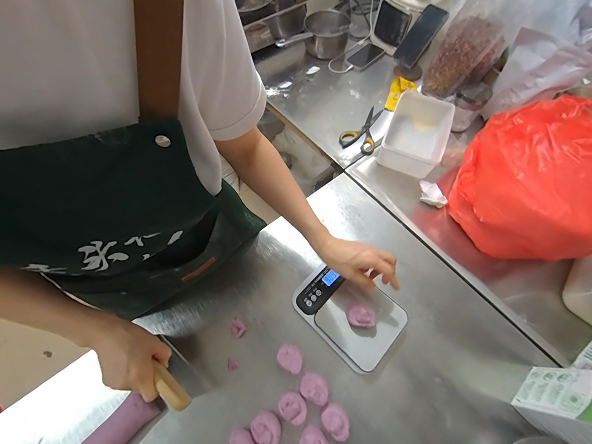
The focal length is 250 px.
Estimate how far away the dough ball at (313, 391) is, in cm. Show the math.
Opposite edges: (315, 372), (315, 404)
Actual span across the line of sight ≈ 5.6 cm
Apparent span = 404 - 372 = 32 px
Distance from the camera = focal length × actual span / apparent span = 250 × 5.6 / 32 = 43.8 cm
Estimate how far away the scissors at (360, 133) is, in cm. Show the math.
Opposite edges: (382, 109), (367, 155)
Actual span across the line of sight ≈ 14.2 cm
Apparent span = √((382 - 367)² + (155 - 109)²) = 48 px
Distance from the camera = focal length × actual span / apparent span = 250 × 14.2 / 48 = 74.0 cm
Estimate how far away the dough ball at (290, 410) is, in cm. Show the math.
Opposite edges: (295, 391), (295, 425)
Actual span across the line of sight ≈ 5.9 cm
Apparent span = 425 - 391 = 34 px
Distance from the camera = focal length × actual span / apparent span = 250 × 5.9 / 34 = 43.4 cm
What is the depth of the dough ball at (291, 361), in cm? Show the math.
Opposite edges: (292, 344), (292, 374)
Actual span across the line of sight ≈ 5.5 cm
Apparent span = 374 - 344 = 30 px
Distance from the camera = focal length × actual span / apparent span = 250 × 5.5 / 30 = 45.8 cm
